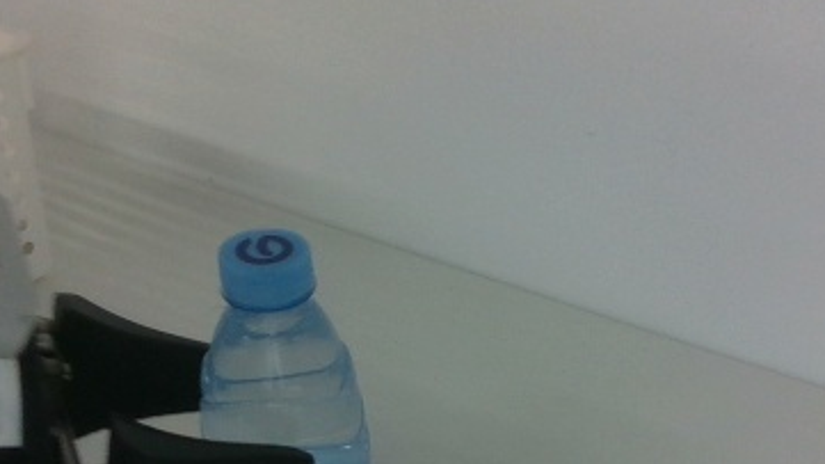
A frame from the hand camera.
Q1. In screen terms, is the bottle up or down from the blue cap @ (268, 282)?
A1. Down

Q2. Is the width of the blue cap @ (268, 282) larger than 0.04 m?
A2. No

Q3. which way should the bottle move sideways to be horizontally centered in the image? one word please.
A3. Right

